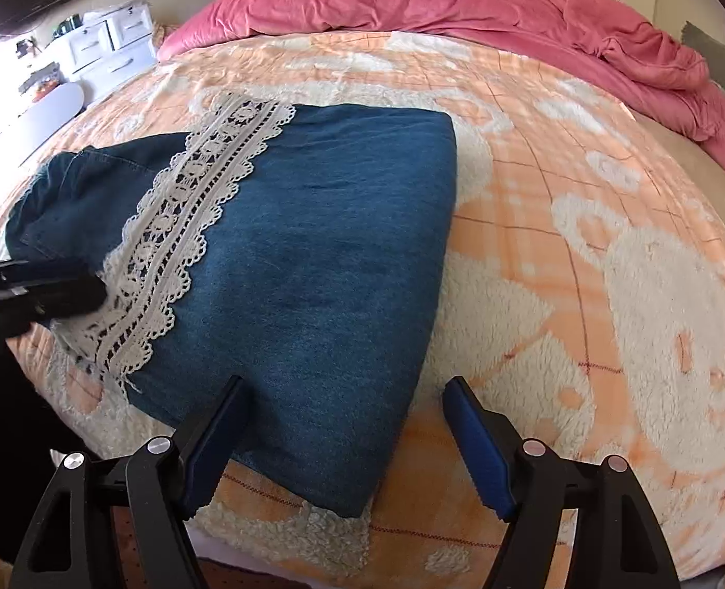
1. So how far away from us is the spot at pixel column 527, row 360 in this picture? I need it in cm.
Depth: 12.0 cm.
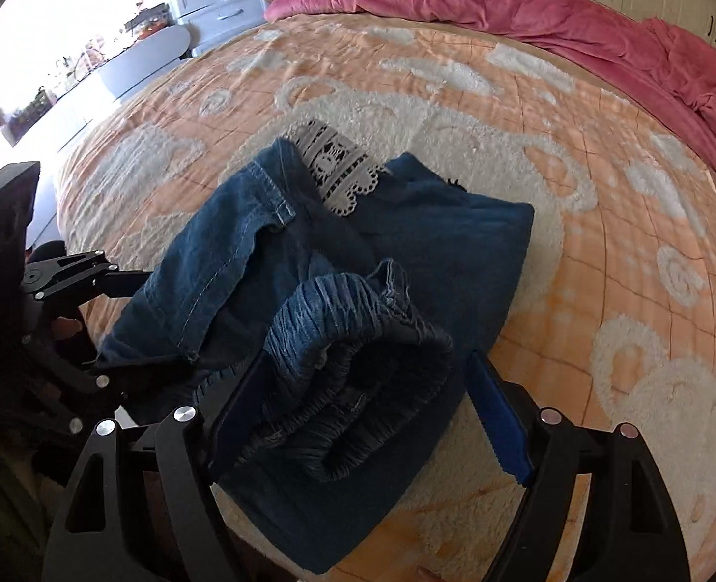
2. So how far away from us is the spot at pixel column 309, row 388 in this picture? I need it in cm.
Depth: 10.7 cm.
